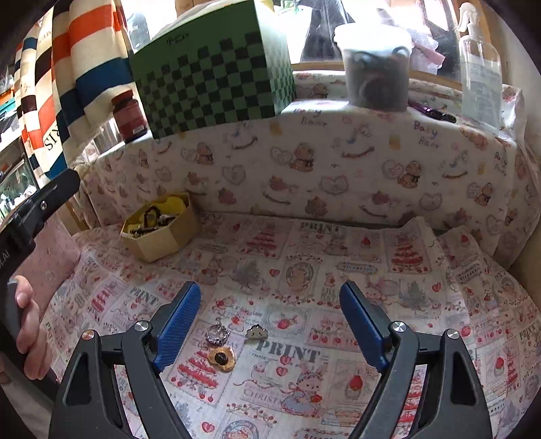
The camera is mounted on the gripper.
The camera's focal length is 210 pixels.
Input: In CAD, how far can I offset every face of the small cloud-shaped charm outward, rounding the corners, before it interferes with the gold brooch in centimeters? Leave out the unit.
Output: 1.7
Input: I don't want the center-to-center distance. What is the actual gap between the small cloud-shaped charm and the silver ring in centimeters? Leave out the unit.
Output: 1.7
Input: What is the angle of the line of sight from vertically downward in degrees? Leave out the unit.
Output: 54
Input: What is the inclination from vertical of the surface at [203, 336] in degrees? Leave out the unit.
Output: 90
